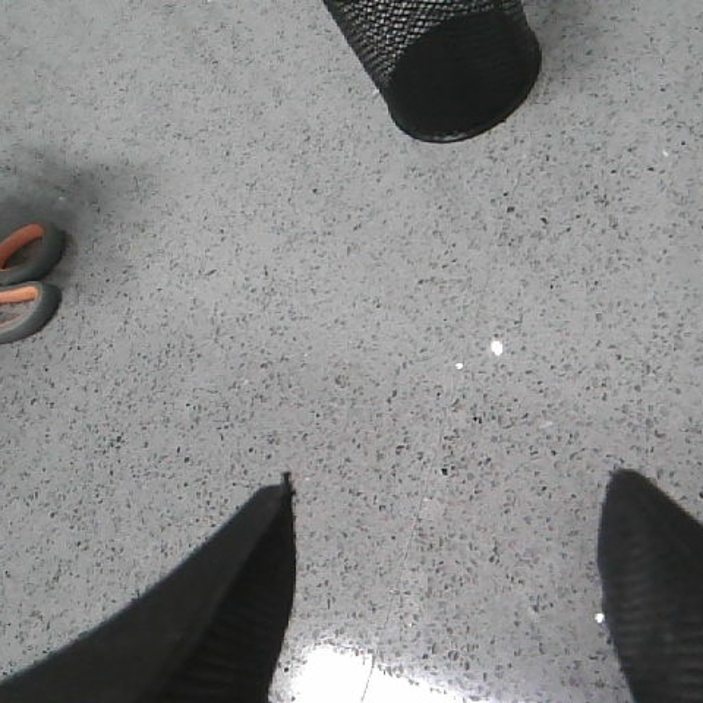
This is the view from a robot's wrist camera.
Prompt: Give the horizontal offset in the image from the fingertips to the scissors @ (15, 284). Use a full sentence.
Response: The side offset from the fingertips to the scissors @ (15, 284) works out to 24.7 cm left.

Prompt: How far does the camera sit from the scissors @ (15, 284)? Tell me briefly.
Response: The camera depth at the scissors @ (15, 284) is 41.8 cm.

